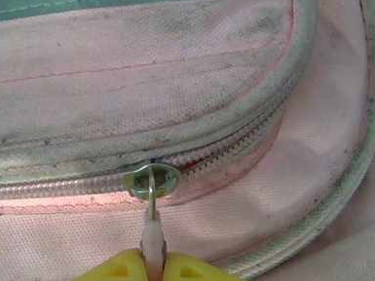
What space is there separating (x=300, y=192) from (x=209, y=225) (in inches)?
1.11

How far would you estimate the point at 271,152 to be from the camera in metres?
0.12

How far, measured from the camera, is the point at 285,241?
114 mm

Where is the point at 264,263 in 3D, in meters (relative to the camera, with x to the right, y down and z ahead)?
(0.022, 0.035, 0.113)

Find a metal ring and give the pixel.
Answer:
(156, 178)

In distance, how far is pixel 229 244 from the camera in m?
0.11

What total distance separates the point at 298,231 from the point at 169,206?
3.8cm

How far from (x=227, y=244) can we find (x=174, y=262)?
32 millimetres

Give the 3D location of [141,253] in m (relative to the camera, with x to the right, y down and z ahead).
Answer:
(-0.011, 0.027, 0.090)

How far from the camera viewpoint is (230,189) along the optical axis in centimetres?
11.6

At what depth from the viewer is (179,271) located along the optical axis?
8.2 centimetres

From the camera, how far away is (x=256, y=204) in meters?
0.11

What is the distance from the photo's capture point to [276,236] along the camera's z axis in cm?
11.4

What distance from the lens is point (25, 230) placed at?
0.362 ft
